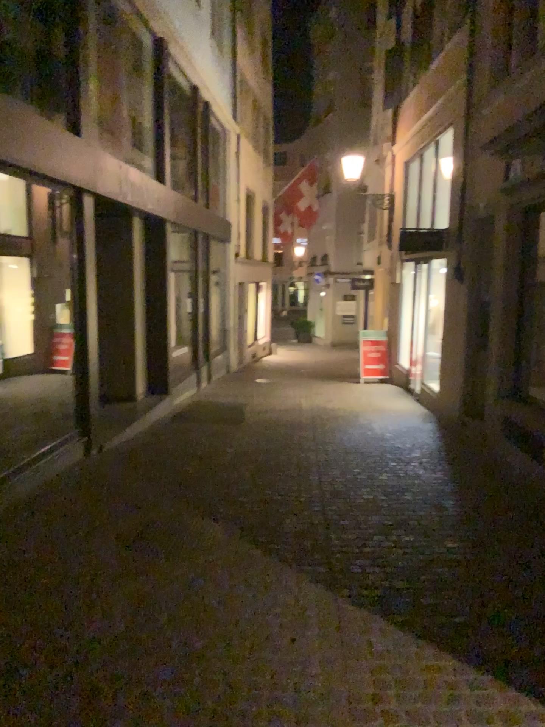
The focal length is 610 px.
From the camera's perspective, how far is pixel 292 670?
2643 mm

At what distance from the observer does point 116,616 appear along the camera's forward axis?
9.98ft

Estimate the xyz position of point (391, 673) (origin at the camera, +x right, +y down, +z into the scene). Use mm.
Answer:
(522, 1376, 2633)

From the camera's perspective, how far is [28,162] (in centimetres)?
463

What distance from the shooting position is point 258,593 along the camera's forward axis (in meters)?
3.35

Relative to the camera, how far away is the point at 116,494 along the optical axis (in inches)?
192

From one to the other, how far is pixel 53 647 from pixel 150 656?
45 centimetres

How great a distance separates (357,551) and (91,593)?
1.68 metres

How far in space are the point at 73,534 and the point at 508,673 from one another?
9.05 feet

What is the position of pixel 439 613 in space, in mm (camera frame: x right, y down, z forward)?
(873, 1335, 3146)

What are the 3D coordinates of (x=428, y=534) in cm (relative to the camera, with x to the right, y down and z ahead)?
(109, 124, 422)

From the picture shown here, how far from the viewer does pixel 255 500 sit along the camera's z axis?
16.3ft

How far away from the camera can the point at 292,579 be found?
139 inches

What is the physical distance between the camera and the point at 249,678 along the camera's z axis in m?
2.57

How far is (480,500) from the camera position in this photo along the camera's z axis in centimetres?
486
